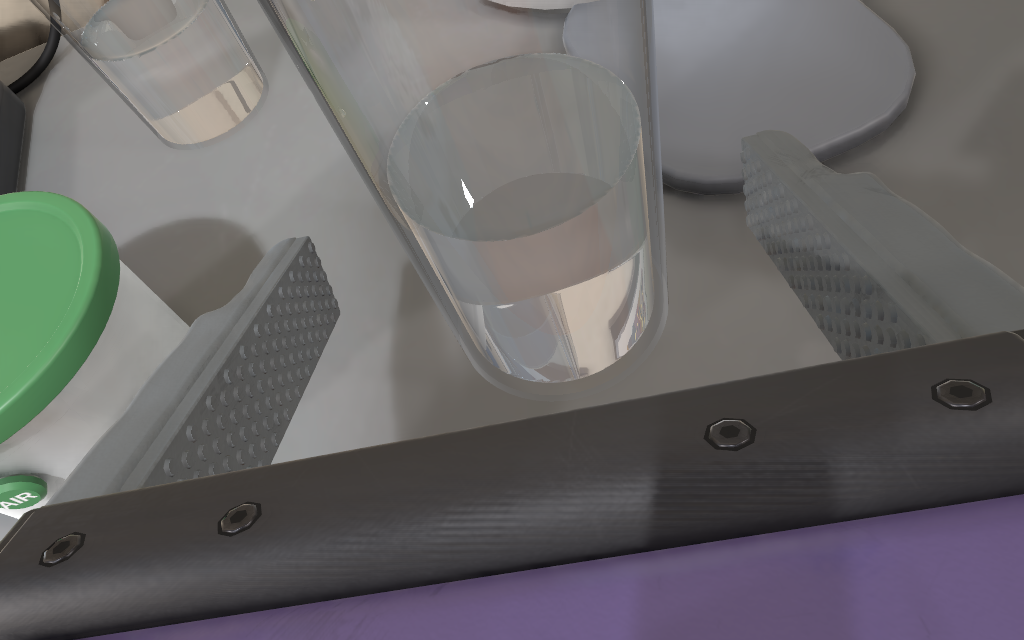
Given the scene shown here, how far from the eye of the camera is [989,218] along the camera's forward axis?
0.756 feet

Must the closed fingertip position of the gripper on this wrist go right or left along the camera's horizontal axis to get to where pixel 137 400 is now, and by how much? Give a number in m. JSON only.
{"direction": "left", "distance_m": 0.070}

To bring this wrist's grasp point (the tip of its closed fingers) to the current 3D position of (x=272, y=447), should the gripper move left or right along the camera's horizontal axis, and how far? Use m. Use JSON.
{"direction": "left", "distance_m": 0.052}

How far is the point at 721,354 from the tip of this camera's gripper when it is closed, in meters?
0.082

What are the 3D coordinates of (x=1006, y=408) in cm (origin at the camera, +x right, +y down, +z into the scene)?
(4.3, 0.8, 6.2)

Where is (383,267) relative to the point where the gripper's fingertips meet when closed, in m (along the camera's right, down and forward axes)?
(-0.054, 0.003, 0.093)

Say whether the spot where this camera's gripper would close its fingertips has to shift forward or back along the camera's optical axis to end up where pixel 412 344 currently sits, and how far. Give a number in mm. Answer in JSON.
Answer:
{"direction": "forward", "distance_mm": 70}

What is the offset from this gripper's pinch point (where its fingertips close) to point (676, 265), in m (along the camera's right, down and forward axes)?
(0.053, 0.004, 0.063)

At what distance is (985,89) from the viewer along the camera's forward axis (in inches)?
10.18

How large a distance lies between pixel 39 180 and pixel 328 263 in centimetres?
18.8

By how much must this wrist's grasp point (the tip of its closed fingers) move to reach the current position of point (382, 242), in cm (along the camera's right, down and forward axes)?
(-5.5, -0.8, 10.0)

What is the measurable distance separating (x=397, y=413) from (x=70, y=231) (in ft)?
0.370

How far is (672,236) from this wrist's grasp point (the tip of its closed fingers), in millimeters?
89

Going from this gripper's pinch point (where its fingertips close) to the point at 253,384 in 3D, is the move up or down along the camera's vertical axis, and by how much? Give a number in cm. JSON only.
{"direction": "down", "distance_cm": 3.6}

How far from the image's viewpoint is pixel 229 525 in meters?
0.074

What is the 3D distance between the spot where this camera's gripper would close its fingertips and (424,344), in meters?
0.084

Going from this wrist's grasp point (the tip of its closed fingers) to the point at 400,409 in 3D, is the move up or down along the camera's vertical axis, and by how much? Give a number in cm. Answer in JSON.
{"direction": "down", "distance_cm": 5.3}

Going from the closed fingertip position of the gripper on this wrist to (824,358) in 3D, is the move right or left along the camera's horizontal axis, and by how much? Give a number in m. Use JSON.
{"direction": "right", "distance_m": 0.091}

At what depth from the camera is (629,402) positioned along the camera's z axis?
7.6cm

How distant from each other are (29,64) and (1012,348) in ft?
1.692
